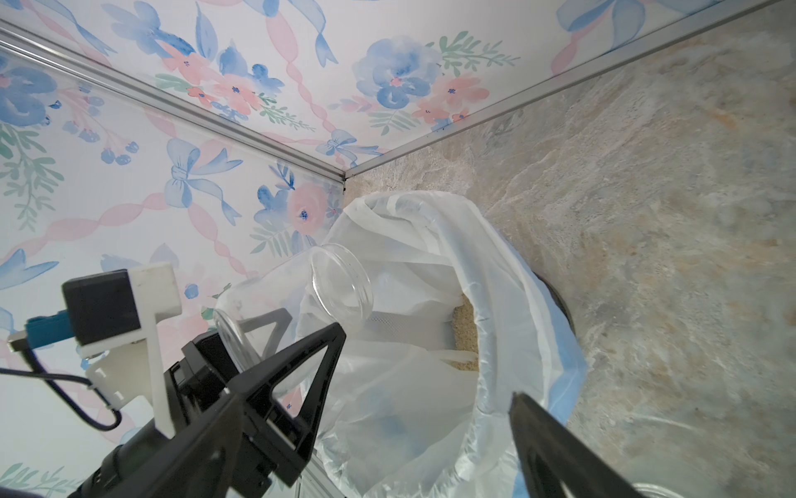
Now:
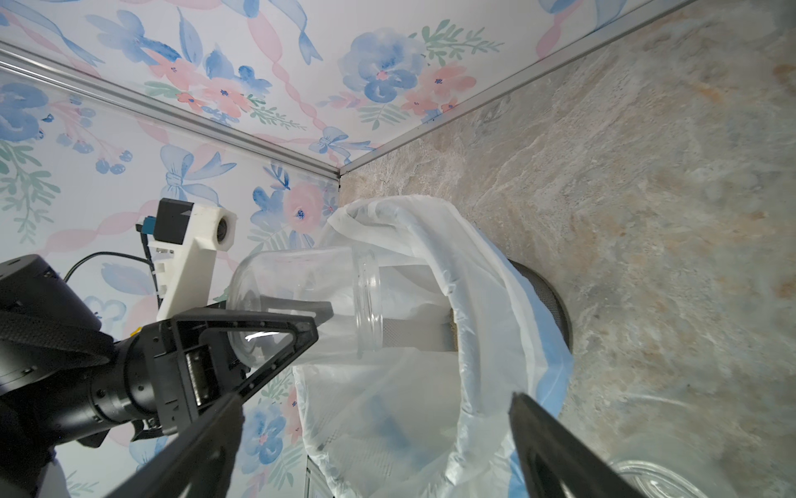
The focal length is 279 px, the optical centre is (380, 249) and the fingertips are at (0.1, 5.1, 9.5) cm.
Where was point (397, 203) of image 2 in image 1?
[420, 198]
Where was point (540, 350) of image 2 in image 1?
[556, 354]
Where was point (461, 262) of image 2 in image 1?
[482, 262]
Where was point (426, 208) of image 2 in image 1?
[448, 204]
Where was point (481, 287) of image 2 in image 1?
[501, 289]
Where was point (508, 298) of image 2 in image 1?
[526, 301]
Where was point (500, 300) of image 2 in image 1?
[518, 302]
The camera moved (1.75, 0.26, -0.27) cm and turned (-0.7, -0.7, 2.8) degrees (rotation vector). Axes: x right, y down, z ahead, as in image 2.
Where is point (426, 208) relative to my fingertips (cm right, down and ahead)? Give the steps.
Match in image 1: (448, 204)
Lens distortion: small
Without the rotation = (448, 204) rotated by (0.7, 0.7, -2.8) degrees = (449, 197)
Shift in x = 449 - 426 = 23 px
Pixels from centre = 449 - 380 = 69 px
Depth = (focal length * move right - pixels from centre * move ahead) / shift = (279 * 1.75 - 69 * (-0.27)) / 23 = (488.25 - (-18.63)) / 23 = 506.88 / 23 = 22.0 cm
Right of the camera: about 3.6 cm
Down from the camera: about -3.0 cm
Offset = (right, down, depth) - fingertips = (3.6, -3.0, 22.0) - (0.1, 5.1, 9.5) = (3.5, -8.1, 12.5) cm
Is that point where the fingertips would close? no
